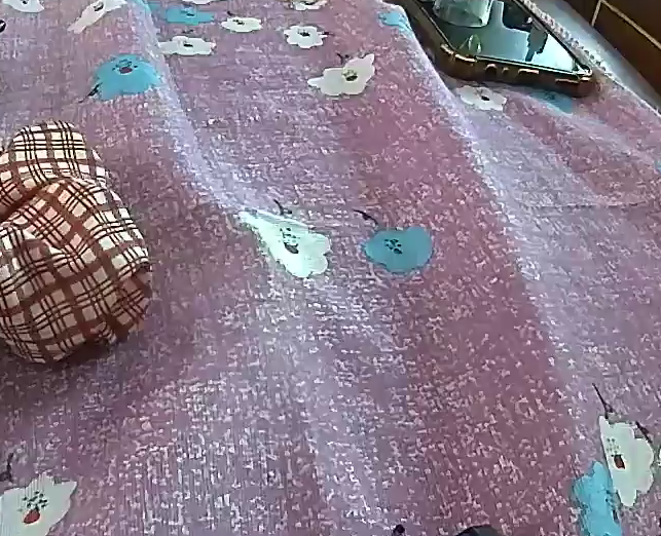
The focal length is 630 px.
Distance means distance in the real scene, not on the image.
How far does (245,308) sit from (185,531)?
52 millimetres

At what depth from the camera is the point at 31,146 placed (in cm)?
13.4

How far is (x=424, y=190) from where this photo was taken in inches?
7.13

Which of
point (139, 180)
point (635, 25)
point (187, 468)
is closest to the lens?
point (187, 468)

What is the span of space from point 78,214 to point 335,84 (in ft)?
0.439

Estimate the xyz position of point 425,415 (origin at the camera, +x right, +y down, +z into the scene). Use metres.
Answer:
(0.021, 0.031, 0.134)

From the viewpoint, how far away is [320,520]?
11.2 centimetres

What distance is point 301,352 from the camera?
0.137 meters

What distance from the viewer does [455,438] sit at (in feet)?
0.426

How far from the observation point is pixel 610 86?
0.265 meters

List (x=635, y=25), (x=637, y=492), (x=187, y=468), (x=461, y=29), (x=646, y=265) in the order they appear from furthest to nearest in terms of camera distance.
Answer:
1. (x=635, y=25)
2. (x=461, y=29)
3. (x=646, y=265)
4. (x=637, y=492)
5. (x=187, y=468)

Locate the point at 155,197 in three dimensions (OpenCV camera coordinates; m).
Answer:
(-0.045, -0.019, 0.158)

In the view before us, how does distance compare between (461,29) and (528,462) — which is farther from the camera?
(461,29)

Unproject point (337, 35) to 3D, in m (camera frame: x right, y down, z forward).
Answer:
(0.007, -0.098, 0.255)

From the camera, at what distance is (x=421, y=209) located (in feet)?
0.582

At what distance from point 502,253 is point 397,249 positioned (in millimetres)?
29

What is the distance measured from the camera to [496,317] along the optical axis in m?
0.146

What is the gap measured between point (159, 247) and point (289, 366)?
44mm

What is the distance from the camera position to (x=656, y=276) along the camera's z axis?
0.612 feet

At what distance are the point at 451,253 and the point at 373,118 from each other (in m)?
0.067

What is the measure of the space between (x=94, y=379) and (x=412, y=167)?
112mm

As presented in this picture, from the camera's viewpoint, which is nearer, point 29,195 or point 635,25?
point 29,195

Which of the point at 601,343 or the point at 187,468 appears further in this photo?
the point at 601,343
